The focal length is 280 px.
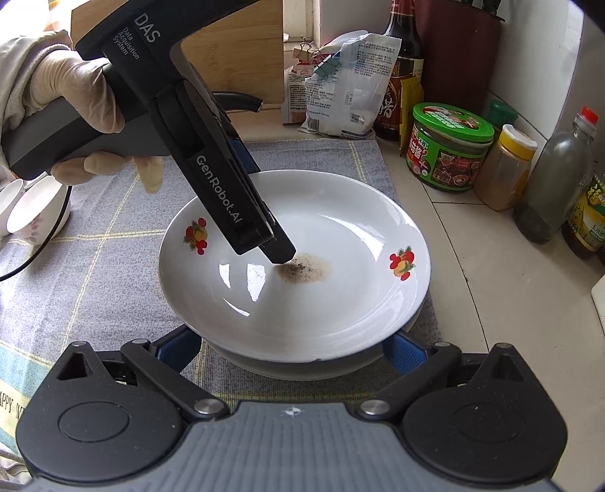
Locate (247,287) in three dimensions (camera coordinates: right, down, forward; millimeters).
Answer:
(-29, 18, 178)

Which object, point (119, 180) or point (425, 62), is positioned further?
point (119, 180)

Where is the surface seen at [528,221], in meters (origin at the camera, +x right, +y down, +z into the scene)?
(0.275, -0.045, 0.241)

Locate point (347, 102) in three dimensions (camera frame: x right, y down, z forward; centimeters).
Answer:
(7.0, -20.2, 31.9)

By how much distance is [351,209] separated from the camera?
20.7cm

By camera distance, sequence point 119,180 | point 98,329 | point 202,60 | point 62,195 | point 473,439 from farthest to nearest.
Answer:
point 119,180, point 202,60, point 62,195, point 98,329, point 473,439

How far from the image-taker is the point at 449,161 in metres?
0.261

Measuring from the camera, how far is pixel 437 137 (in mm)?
251

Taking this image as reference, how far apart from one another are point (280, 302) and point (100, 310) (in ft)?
0.588

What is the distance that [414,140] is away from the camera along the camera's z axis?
0.289 meters

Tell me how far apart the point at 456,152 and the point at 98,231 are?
1.364ft

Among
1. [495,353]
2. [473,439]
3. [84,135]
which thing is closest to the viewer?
[473,439]

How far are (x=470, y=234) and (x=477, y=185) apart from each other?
0.267ft

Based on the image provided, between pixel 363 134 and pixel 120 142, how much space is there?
299 millimetres

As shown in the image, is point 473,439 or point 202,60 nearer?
point 473,439

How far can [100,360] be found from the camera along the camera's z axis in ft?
0.225

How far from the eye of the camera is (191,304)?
146mm

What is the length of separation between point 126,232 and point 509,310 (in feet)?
1.303

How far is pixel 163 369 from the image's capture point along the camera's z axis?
70mm

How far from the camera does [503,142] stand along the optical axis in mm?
226

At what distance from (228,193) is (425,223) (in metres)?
0.221

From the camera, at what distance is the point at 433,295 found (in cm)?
21.6
